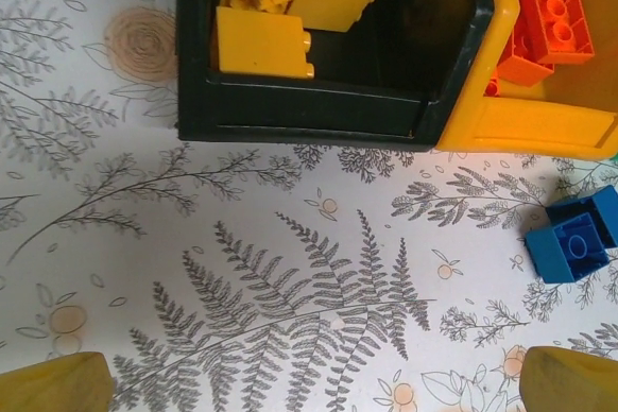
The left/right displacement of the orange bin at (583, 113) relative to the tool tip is 5.6 in to the right.
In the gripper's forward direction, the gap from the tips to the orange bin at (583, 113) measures 5.8 in.
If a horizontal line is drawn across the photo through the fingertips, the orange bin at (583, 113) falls above it.
